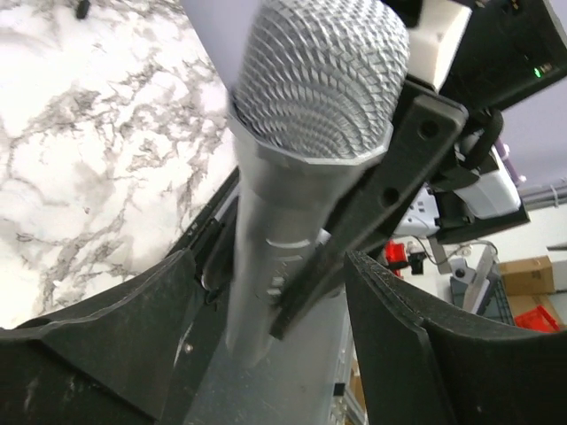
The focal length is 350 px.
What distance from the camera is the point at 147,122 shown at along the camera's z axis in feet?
1.587

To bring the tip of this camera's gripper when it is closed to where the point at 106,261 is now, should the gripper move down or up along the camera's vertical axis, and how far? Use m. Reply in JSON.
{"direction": "down", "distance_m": 0.031}

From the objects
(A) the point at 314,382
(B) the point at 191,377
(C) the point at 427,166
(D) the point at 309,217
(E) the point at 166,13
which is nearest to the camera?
(D) the point at 309,217

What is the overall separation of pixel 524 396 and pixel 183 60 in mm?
654

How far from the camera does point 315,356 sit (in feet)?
2.481

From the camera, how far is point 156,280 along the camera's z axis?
106 mm

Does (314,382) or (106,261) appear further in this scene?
(314,382)

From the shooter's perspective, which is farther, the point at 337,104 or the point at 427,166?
the point at 427,166

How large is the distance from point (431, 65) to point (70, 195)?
362 millimetres

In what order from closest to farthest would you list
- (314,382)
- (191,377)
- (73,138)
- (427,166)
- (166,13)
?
(427,166)
(73,138)
(191,377)
(166,13)
(314,382)

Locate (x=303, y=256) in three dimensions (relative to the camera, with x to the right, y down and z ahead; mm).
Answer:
(7, 16, 141)

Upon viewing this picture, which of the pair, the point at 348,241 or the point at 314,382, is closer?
the point at 348,241

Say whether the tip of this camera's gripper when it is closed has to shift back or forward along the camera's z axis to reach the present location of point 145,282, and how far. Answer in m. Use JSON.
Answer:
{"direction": "back", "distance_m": 0.046}

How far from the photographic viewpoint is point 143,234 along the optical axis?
43.5cm

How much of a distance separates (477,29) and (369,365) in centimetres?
19.2

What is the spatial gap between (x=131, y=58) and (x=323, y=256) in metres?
0.469

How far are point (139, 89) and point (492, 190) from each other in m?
0.467

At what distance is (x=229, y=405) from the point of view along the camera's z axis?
492 mm

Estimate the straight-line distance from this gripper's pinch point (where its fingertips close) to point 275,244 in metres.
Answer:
0.022

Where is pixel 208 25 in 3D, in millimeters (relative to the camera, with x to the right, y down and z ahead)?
(-147, -364, 653)

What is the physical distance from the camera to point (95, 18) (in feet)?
1.459

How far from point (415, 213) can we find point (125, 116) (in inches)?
16.32

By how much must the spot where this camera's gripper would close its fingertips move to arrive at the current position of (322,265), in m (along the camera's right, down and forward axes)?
(0.023, 0.003, 0.005)

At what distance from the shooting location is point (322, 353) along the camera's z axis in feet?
2.588

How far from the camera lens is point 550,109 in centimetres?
59.6

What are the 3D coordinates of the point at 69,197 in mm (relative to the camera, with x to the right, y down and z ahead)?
(-228, -20, 362)

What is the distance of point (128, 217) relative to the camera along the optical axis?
1.383 ft
